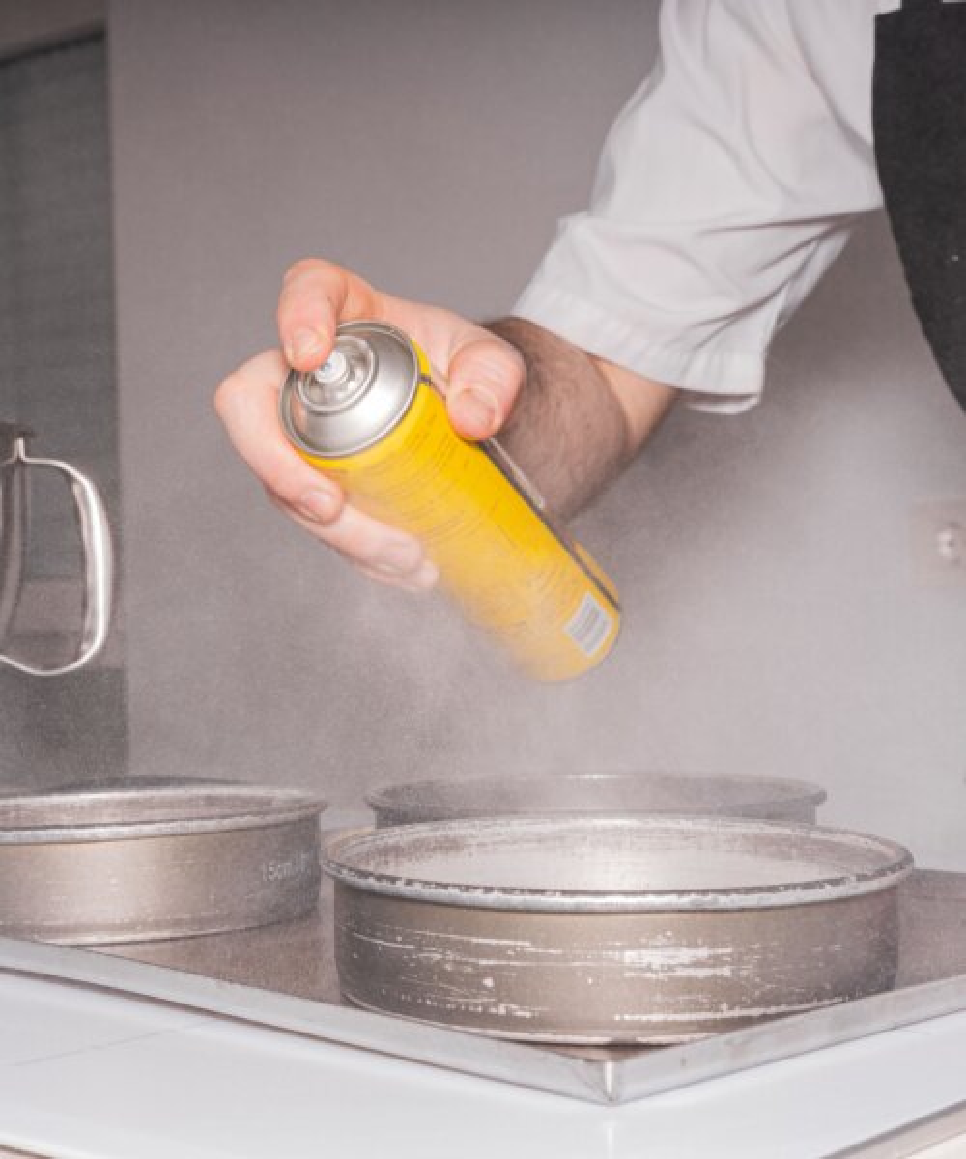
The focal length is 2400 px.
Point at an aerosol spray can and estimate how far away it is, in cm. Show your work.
Location: (451, 499)
Opposite edges: (327, 364), (597, 661)
Size in pixels = √((597 − 327)² + (661 − 364)²) = 401 px
Physical size ≈ 17.8 cm
Distance = focal length × physical size ÷ size in pixels = 2400 × 17.8 ÷ 401 = 106.5 cm
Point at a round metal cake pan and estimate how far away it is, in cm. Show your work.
Location: (613, 922)
Opposite edges: (340, 928), (897, 922)
Size in pixels = √((897 − 340)² + (928 − 922)²) = 557 px
Physical size ≈ 19.2 cm
Distance = focal length × physical size ÷ size in pixels = 2400 × 19.2 ÷ 557 = 82.7 cm
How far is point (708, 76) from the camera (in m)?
1.38
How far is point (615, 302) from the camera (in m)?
1.37
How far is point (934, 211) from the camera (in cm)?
129.3
